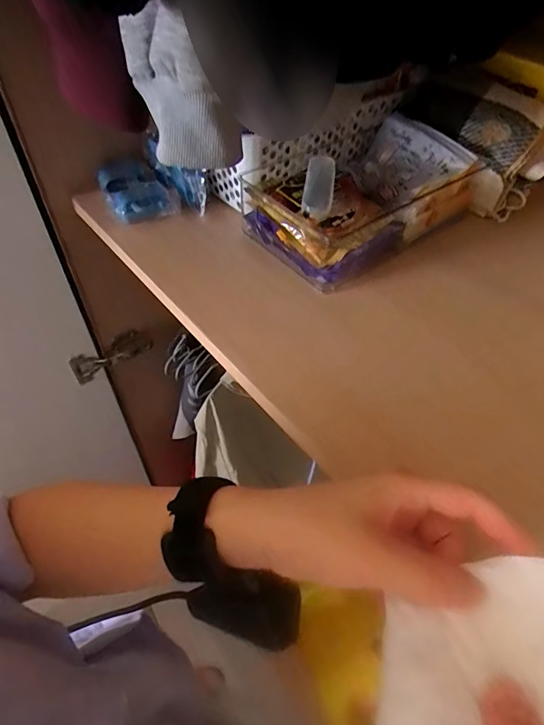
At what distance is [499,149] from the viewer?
1.511 feet

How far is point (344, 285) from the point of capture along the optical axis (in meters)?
0.414

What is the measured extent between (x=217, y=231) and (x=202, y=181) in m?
0.051

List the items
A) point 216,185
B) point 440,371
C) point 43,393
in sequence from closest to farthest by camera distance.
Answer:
point 440,371, point 216,185, point 43,393

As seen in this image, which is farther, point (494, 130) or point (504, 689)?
point (494, 130)

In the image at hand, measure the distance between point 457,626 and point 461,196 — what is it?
43.6 cm

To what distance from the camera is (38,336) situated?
50.0 centimetres

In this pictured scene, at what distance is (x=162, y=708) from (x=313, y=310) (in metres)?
0.352

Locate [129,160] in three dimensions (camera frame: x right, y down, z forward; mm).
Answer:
(-160, -225, 486)

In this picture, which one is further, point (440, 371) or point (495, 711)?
point (440, 371)

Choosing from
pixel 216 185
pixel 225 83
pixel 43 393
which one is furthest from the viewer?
pixel 43 393

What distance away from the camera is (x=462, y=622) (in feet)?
0.640

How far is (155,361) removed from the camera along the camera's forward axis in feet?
2.382

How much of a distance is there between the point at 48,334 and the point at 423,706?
0.495m

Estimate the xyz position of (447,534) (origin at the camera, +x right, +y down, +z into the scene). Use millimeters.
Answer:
(89, 88, 222)

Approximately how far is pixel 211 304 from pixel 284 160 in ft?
0.553

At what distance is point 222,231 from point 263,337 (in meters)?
0.129

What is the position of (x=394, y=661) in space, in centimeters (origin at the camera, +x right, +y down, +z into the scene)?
(5.2, 12.7, 18.4)

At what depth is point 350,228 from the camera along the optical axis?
406 millimetres

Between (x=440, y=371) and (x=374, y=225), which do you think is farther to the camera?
(x=440, y=371)

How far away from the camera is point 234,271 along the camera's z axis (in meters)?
0.460

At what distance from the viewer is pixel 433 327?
1.431 ft

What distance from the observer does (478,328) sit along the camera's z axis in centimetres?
44.7
